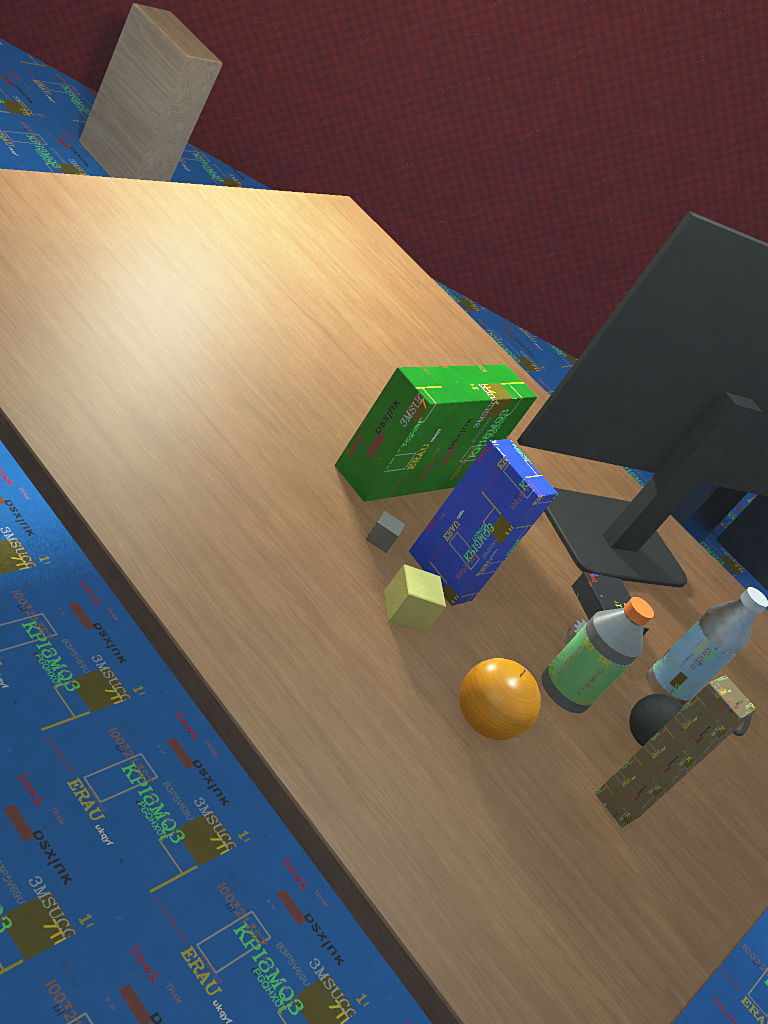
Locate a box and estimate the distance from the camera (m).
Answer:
[675, 750], 1.134 m

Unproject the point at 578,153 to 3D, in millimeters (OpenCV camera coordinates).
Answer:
(646, -1191, 3780)

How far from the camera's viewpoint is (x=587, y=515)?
5.341 ft

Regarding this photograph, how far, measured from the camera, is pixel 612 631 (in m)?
1.233

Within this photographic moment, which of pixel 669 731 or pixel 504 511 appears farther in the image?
pixel 504 511

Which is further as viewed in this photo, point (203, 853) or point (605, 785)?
point (203, 853)

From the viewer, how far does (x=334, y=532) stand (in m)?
1.308

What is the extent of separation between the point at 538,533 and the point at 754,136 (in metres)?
2.693

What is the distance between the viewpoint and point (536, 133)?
3.753m

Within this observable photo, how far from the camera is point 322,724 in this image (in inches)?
42.37

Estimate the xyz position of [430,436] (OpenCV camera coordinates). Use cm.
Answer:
(5.6, -9.0, 135.9)

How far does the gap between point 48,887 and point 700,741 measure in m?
1.029

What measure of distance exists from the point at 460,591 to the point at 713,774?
372 mm

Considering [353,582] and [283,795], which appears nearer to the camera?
[283,795]

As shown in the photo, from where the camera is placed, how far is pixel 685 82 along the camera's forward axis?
362.6 cm

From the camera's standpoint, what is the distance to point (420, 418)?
1309 millimetres

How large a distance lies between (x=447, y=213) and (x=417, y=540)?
2.804 metres

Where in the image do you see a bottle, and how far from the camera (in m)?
(706, 647), 1.348 m

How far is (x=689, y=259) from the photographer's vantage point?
126.7 cm
